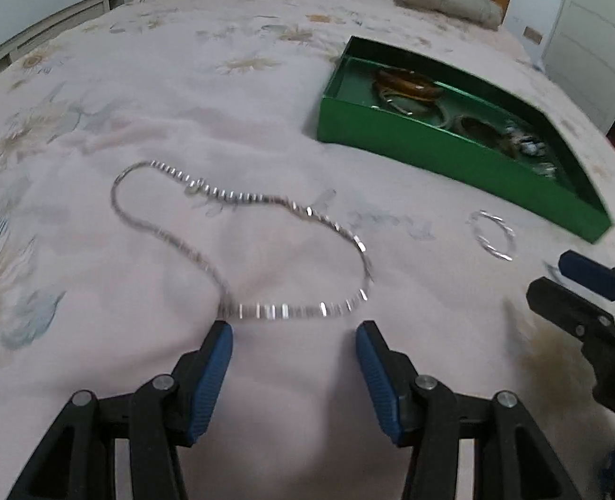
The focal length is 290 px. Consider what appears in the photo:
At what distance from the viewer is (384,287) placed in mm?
134

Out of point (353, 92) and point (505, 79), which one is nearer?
point (353, 92)

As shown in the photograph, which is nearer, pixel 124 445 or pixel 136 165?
pixel 124 445

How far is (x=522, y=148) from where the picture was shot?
23.8 centimetres

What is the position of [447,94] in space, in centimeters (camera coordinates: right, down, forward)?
(17.6, -19.2, 29.1)

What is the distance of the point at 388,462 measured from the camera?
0.09 metres

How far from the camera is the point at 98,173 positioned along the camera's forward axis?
156 millimetres

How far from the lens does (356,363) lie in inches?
4.49

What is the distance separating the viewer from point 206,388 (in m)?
0.07

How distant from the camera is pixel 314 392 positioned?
0.11 meters

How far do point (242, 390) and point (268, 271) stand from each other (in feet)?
0.18

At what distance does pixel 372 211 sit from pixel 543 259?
0.452ft

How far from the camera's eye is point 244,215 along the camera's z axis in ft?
0.49

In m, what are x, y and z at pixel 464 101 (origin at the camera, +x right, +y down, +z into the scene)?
(0.199, -0.185, 0.290)

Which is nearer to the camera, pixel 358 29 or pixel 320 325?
pixel 320 325

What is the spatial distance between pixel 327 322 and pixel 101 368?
104 mm

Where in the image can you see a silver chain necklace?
(247, 243)

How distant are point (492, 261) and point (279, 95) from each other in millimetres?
208
